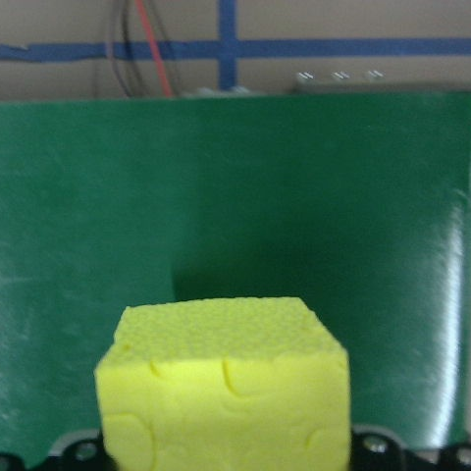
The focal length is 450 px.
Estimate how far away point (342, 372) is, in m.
0.110
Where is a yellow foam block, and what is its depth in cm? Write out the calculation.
Location: (215, 385)
Endpoints: (96, 384), (348, 384)
Span in the image = 348 − 96 = 252 px
Physical span ≈ 6.1 cm
Depth = focal length × physical span / span in the image = 450 × 6.1 / 252 = 10.9 cm
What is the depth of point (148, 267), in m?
0.186
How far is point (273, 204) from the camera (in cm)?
18.3
